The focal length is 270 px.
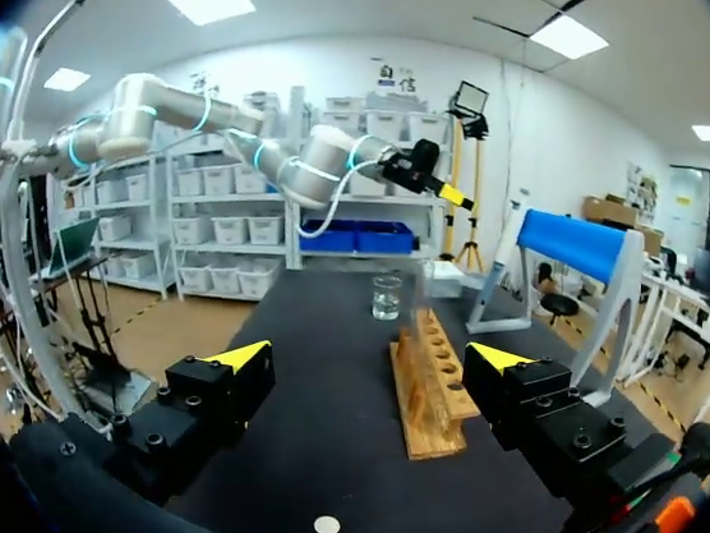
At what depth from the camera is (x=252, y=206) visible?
241.3 cm

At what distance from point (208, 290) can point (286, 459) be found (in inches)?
89.73

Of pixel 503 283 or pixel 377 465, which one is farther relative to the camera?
pixel 503 283

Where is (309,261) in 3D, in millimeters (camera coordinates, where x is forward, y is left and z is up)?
(2353, 399, 44)

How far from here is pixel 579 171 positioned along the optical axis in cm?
226.2

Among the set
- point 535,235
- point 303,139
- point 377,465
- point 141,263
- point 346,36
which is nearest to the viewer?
point 377,465

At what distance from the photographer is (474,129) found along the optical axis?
182.9 cm

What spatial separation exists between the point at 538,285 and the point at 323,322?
2326 millimetres

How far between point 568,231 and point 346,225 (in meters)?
2.115

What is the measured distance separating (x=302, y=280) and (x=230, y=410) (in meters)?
0.751

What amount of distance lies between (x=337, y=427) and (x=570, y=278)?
9.688ft

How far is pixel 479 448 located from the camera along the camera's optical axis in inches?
9.79

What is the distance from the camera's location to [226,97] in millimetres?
2132

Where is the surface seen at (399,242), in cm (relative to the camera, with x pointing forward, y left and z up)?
(195.7, -32.2, 17.8)

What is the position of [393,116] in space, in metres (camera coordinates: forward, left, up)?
(1.772, -0.279, 1.109)

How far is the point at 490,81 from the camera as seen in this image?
203.3 cm

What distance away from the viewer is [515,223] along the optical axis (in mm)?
416

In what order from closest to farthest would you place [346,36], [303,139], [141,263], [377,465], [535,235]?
[377,465] < [535,235] < [303,139] < [346,36] < [141,263]

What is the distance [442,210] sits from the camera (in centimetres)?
237.8

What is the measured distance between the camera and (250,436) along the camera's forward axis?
27.1 centimetres

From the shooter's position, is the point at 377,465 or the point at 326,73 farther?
the point at 326,73

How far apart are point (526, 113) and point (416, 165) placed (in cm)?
278.3

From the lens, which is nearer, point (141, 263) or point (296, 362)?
point (296, 362)
